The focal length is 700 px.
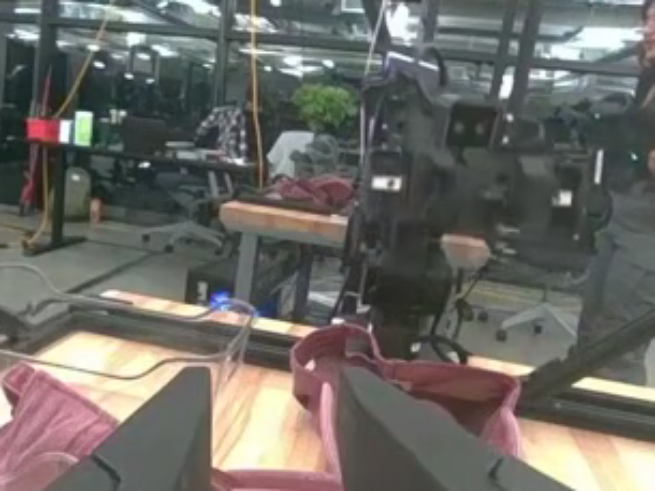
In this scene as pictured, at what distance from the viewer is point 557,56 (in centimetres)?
480.7

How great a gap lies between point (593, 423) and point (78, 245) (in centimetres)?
470.9

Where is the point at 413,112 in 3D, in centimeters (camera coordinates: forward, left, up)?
(64.5, -7.3, 11.8)

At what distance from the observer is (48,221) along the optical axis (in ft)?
15.954

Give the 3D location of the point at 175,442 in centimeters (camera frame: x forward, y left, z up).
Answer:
(7.5, 1.7, -2.2)

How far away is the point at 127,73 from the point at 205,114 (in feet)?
2.130

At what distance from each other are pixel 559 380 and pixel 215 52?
4.550 m

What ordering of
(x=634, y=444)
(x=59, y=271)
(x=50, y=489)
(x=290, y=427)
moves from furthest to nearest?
(x=59, y=271) → (x=634, y=444) → (x=290, y=427) → (x=50, y=489)

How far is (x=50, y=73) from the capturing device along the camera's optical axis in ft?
16.424

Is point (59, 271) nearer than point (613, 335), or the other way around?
point (613, 335)

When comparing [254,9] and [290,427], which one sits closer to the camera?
[290,427]

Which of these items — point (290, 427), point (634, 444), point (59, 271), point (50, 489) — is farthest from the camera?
point (59, 271)

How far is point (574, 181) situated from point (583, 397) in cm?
28.9

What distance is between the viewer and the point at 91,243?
5.067 meters

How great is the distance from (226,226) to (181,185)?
3202mm

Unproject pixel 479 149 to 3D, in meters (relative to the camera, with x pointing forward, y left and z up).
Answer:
(0.606, -0.122, 0.079)

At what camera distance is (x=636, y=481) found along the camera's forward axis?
0.639 meters

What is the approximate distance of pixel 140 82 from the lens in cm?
495.6

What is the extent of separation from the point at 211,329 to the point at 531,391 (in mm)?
360

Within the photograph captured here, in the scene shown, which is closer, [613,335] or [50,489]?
[50,489]

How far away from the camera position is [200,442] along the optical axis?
8.0cm

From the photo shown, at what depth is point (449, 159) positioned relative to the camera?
0.565 meters

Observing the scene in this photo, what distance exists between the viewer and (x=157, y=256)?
495.8 cm
